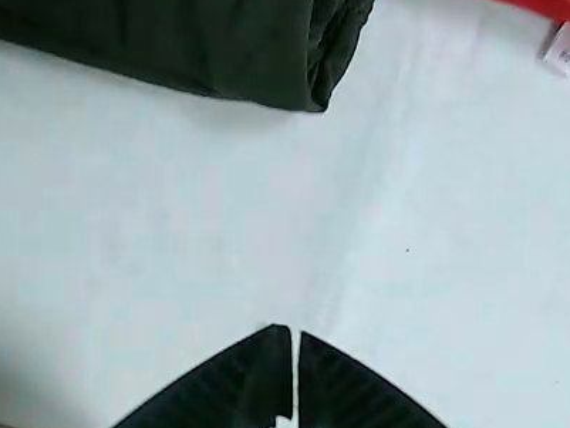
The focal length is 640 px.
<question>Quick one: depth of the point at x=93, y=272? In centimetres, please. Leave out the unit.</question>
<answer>22.4</answer>
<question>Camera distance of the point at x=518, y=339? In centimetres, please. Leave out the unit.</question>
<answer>24.9</answer>
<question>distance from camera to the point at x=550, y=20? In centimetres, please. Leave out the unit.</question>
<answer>22.7</answer>
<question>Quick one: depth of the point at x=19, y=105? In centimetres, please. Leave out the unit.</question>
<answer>21.2</answer>
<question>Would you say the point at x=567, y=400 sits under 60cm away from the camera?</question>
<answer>Yes.</answer>
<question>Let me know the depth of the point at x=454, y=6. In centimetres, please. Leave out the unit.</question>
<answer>22.2</answer>
